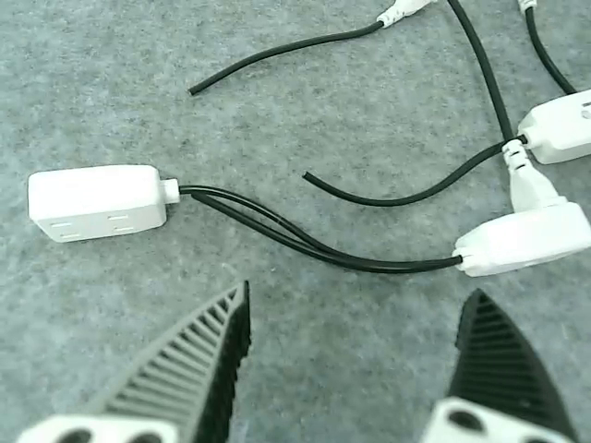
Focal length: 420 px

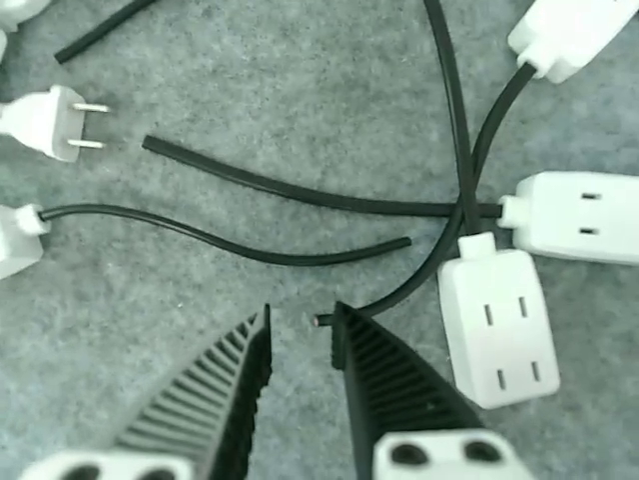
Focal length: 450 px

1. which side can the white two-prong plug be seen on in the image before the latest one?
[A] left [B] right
[B]
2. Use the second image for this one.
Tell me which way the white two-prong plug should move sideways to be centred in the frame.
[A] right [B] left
[A]
